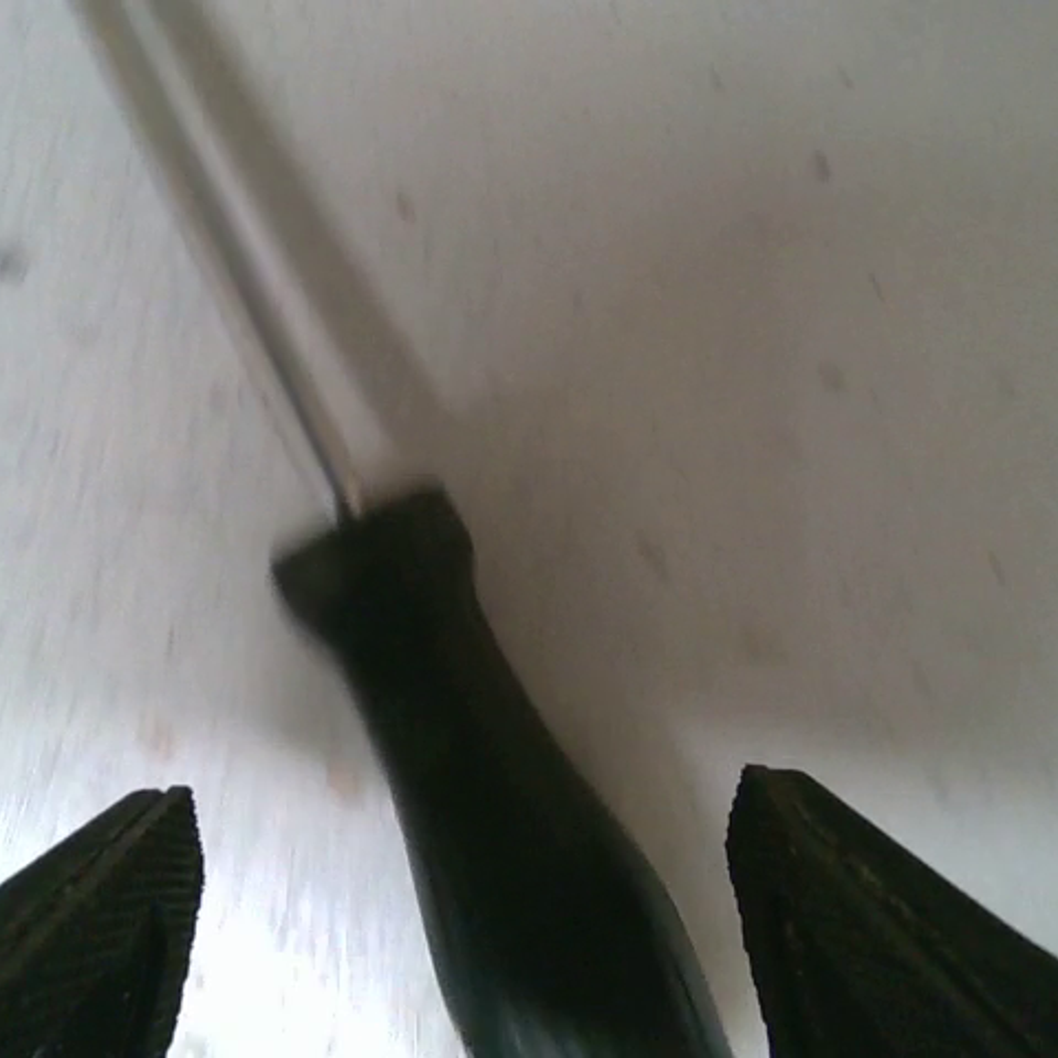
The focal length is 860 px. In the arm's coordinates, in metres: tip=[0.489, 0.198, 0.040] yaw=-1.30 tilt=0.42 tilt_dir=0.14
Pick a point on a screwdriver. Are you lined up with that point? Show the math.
Screwdriver: at (560, 946)
Going straight down, the gripper lands at: (451, 820)
Error right in the picture ≈ 0.012 m
Error up in the picture ≈ -0.010 m
Picture right, in the arm's axes = (cos(yaw), sin(yaw)) = (cos(-1.30), sin(-1.30)) = (0.267, -0.964)
Picture up, in the arm's axes = (-sin(yaw), cos(yaw)) = (0.964, 0.267)
Move = error right × picture right + error up × picture up = 0.012 × (0.267, -0.964) + (-0.010) × (0.964, 0.267) = (-0.006, -0.014) m
Target = tip + move = (0.489, 0.198) + (-0.006, -0.014) = (0.483, 0.184) m
Distance to move = √((-0.006)² + (-0.014)²) = 0.015 m
Lined up (within 0.02 m)? 0.015 < 0.02, so yes
